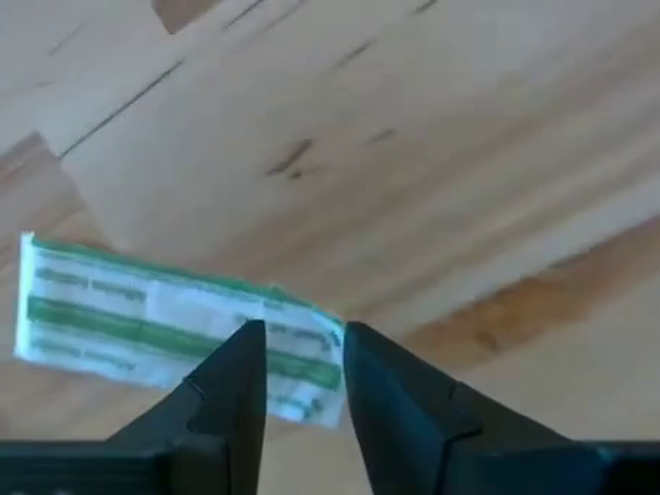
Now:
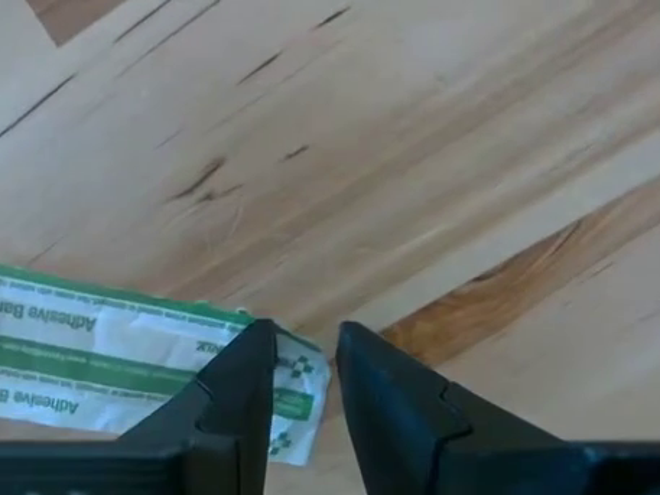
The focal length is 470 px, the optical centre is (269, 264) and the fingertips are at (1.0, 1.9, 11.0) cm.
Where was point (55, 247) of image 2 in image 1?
[156, 215]
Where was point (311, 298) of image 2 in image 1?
[386, 277]
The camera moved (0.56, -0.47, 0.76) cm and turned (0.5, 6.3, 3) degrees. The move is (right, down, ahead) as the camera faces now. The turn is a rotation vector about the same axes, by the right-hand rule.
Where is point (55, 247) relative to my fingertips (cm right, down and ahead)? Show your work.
In image 1: (156, 215)
Lens distortion: small
With the camera's turn undone = (156, 215) rotated by (-0.5, -6.3, -3) degrees = (97, 225)
Shift in x = 97 - 55 = 42 px
Pixels from centre = 97 - 269 = -172 px
Depth = (focal length · move right - pixels from centre · move ahead) / shift = (470 · 0.56 - (-172) · 0.76) / 42 = (263.2 - (-130.72)) / 42 = 393.92 / 42 = 9.4 cm
Right of the camera = (x - centre x) · depth / focal length = (55 - 269) · 9.4 / 470 = -4.3 cm
Down from the camera = (y - centre y) · depth / focal length = (247 - 264) · 9.4 / 470 = -0.3 cm
Offset = (right, down, depth) - fingertips = (-4.3, -0.3, 9.4) - (1.0, 1.9, 11.0) = (-5.3, -2.2, -1.6) cm
Between the fingers? no
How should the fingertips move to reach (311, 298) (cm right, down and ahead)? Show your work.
In image 1: (386, 277)
Lens distortion: small
With the camera's turn undone = (386, 277) rotated by (-0.5, -6.3, -3) degrees = (333, 276)
Shift in x = 333 - 311 = 22 px
Pixels from centre = 333 - 269 = 64 px
Depth = (focal length · move right - pixels from centre · move ahead) / shift = (470 · 0.56 - 64 · 0.76) / 22 = (263.2 - 48.64) / 22 = 214.56 / 22 = 9.8 cm
Right of the camera = (x - centre x) · depth / focal length = (311 - 269) · 9.8 / 470 = 0.9 cm
Down from the camera = (y - centre y) · depth / focal length = (298 - 264) · 9.8 / 470 = 0.7 cm
Offset = (right, down, depth) - fingertips = (0.9, 0.7, 9.8) - (1.0, 1.9, 11.0) = (-0.1, -1.2, -1.2) cm
Between the fingers? maybe
